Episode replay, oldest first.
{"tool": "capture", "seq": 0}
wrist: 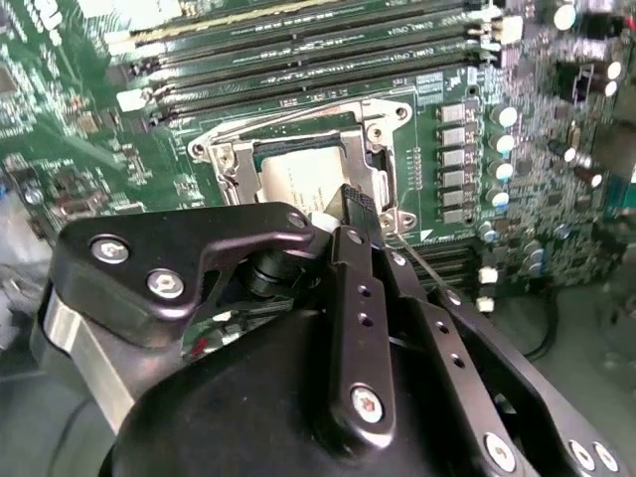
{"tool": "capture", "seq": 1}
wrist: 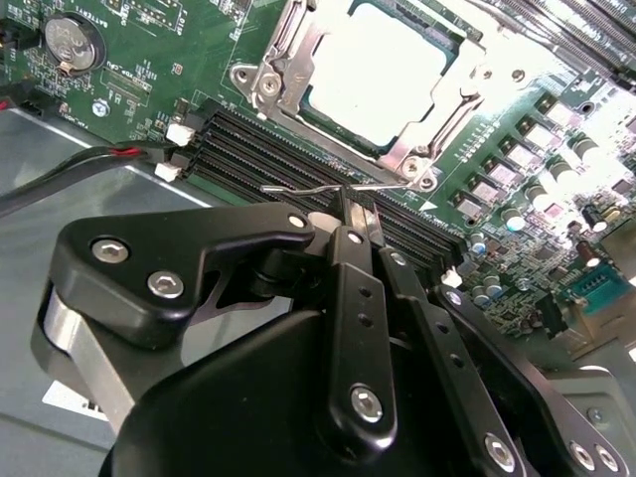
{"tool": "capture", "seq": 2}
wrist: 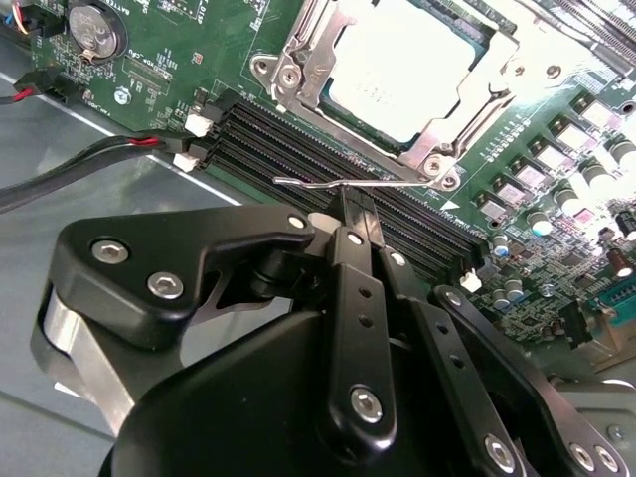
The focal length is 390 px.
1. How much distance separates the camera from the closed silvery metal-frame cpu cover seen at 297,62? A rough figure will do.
150 millimetres
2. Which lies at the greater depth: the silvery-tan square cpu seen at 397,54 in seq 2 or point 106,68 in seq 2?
point 106,68 in seq 2
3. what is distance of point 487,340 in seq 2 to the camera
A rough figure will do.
105 millimetres
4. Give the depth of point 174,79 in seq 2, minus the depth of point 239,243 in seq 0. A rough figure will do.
76 millimetres
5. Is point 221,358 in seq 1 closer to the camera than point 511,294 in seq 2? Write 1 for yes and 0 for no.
1
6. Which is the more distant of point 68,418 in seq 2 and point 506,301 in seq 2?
point 506,301 in seq 2
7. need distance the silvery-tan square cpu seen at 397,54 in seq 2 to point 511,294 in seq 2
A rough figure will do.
132 millimetres
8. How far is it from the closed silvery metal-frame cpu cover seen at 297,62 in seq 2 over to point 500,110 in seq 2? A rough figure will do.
79 millimetres
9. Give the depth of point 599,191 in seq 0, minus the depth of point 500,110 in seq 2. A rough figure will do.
51 millimetres
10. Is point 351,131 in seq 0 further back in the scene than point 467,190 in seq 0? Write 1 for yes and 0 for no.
0
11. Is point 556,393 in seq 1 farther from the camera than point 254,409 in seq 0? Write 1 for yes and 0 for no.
1
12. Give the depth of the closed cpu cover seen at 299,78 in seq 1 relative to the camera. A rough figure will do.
154 millimetres
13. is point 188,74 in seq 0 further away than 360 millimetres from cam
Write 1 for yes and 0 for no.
0
